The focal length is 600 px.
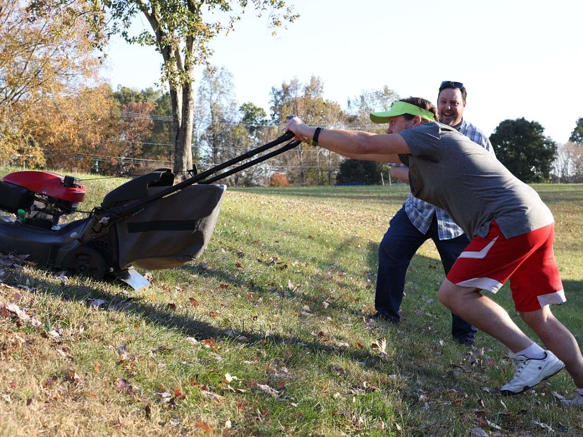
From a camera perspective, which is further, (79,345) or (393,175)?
(393,175)

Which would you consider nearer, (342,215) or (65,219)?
(65,219)

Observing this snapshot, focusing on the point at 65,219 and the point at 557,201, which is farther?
the point at 557,201

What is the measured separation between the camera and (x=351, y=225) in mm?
18605

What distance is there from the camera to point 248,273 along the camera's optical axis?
6920 mm

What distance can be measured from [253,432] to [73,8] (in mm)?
15683

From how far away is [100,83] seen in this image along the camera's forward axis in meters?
30.9

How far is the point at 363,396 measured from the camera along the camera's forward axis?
394 cm

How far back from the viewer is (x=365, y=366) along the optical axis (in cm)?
459

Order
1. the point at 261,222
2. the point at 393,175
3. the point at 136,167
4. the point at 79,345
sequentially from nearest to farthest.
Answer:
the point at 79,345 → the point at 393,175 → the point at 261,222 → the point at 136,167

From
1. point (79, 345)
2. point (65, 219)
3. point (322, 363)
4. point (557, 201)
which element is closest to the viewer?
point (79, 345)

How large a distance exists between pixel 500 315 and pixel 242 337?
189 centimetres

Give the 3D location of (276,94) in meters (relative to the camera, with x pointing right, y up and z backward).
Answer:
(-1.56, 13.05, -63.33)

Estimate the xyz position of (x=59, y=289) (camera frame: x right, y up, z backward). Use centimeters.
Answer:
(-176, -54, -461)

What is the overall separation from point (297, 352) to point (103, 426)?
1.86 metres

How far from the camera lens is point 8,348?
344cm

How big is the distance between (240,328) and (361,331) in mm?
1295

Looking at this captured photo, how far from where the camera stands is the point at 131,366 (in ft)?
11.8

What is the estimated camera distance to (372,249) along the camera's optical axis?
13.7 metres

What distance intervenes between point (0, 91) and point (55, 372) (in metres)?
27.7

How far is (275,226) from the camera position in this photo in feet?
40.7

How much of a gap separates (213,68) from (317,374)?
15996 millimetres

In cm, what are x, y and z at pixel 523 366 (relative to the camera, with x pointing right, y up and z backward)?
(163, -104, -422)
